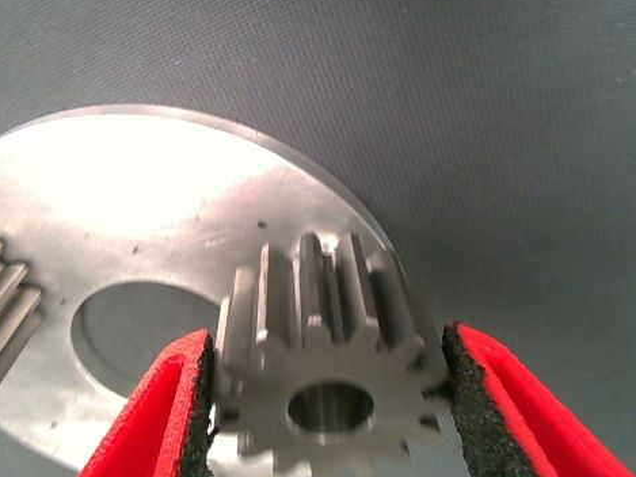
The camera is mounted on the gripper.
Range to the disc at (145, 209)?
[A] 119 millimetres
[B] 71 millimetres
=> A
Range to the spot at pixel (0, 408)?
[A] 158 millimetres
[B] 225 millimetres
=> A
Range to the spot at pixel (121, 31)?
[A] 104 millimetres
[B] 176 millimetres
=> A
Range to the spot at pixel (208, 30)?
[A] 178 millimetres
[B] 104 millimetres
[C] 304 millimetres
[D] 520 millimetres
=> B
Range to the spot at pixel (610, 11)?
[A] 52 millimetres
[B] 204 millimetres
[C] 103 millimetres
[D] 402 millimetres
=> C
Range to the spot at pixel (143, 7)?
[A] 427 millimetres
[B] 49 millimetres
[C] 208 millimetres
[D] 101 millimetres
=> D
